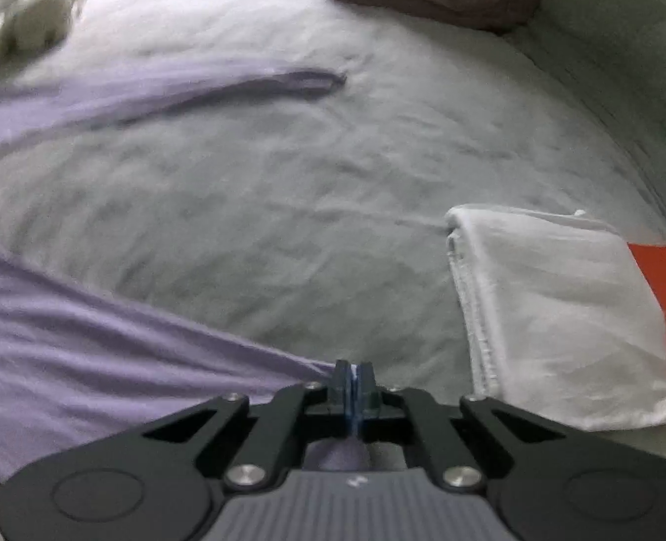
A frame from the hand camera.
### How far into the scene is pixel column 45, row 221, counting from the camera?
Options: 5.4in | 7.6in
7.6in

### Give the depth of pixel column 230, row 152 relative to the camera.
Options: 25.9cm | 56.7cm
25.9cm

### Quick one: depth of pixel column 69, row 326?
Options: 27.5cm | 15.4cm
15.4cm

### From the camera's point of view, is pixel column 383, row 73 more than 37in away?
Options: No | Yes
No

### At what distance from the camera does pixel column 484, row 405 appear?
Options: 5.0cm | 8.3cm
8.3cm

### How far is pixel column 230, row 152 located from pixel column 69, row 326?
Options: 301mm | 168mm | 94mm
168mm

